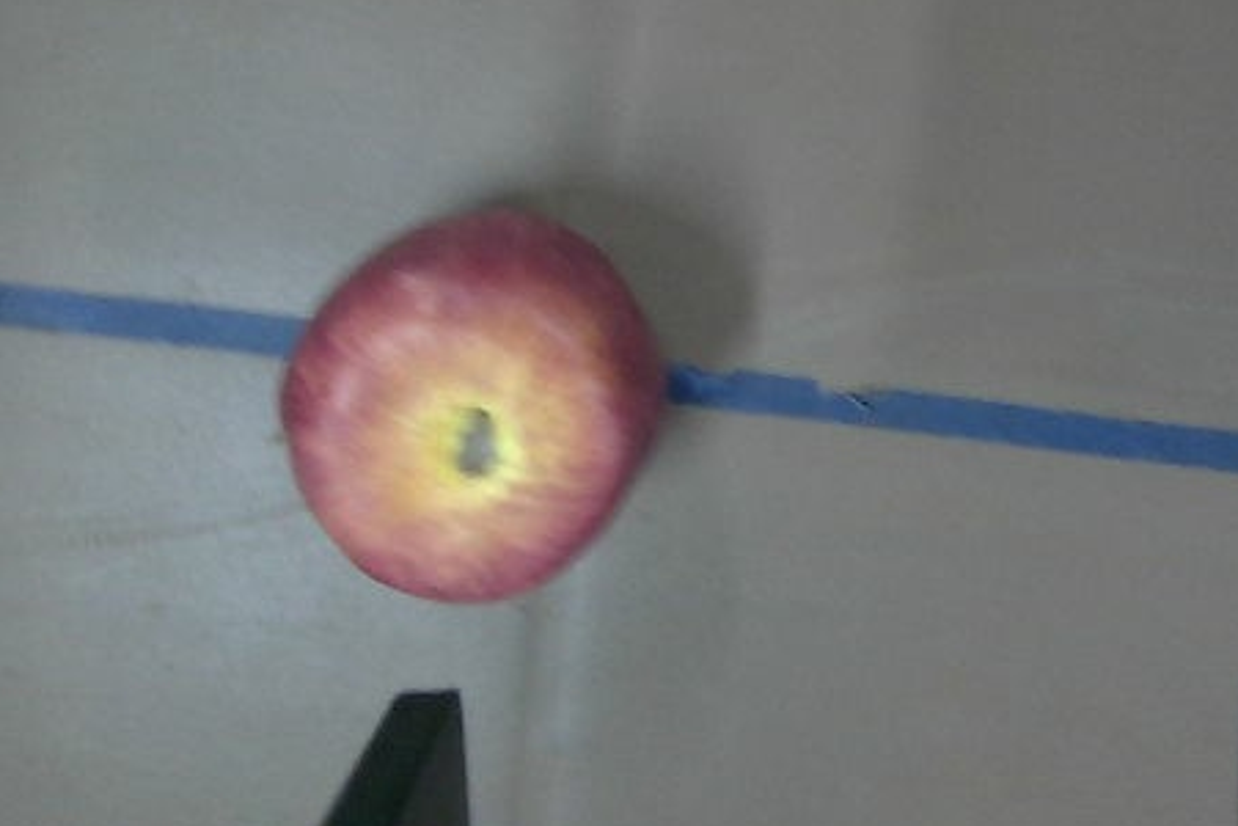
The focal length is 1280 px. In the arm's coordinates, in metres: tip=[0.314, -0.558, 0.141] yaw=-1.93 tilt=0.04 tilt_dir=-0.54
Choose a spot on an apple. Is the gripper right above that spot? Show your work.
Apple: pixel (474, 386)
Where the gripper would land: (800, 452)
Gap right in the image ~ -0.063 m
Gap up in the image ~ 0.028 m
Image right, in the arm's axes = (cos(yaw), sin(yaw)) = (cos(-1.93), sin(-1.93)) = (-0.352, -0.936)
Image up, in the arm's axes = (-sin(yaw), cos(yaw)) = (0.936, -0.352)
Move = gap right * image right + gap up * image up = -0.063 * (-0.352, -0.936) + 0.028 * (0.936, -0.352) = (0.048, 0.049) m
Goal = tip + move = (0.314, -0.558) + (0.048, 0.049) = (0.362, -0.509) m
Distance to move = sqrt(0.048**2 + 0.049**2) = 0.069 m
Lined up (within 0.02 m)? 0.069 >= 0.02, so no
